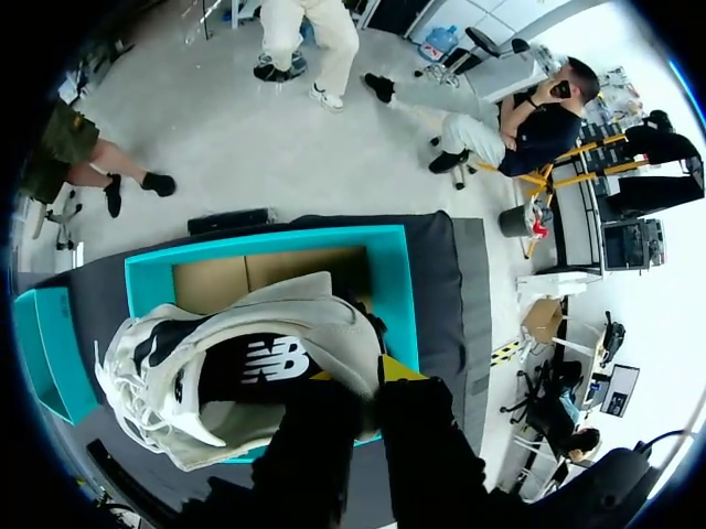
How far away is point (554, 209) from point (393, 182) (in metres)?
2.026

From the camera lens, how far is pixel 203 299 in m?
0.311

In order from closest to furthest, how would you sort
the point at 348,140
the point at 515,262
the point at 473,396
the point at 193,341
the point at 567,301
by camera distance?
the point at 193,341
the point at 473,396
the point at 348,140
the point at 515,262
the point at 567,301

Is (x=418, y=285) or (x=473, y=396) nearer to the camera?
(x=418, y=285)

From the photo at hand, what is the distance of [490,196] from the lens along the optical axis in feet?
5.238

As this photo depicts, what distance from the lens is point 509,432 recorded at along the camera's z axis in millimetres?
1760

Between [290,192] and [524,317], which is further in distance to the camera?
[524,317]

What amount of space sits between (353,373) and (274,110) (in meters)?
1.513

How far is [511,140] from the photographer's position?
2.864ft

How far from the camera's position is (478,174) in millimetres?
1559

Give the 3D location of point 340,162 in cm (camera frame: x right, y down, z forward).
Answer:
(-16.9, -61.1, 119.5)

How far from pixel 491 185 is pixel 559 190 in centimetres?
110.2

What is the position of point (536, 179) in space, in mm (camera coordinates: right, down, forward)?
(1268, -705, 1332)

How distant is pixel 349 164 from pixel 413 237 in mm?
950

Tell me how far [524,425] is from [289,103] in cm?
385.9

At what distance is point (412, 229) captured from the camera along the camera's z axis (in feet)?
1.498

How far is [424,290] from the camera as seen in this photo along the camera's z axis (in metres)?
0.461

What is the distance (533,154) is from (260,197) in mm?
1405

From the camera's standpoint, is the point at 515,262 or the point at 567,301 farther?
the point at 567,301

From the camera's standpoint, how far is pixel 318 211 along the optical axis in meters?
1.150

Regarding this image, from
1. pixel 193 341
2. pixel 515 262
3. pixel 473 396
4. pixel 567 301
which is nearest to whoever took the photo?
pixel 193 341

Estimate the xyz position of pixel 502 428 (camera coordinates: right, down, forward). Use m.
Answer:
(1.365, 1.624, 1.698)

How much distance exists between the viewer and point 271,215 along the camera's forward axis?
1016mm
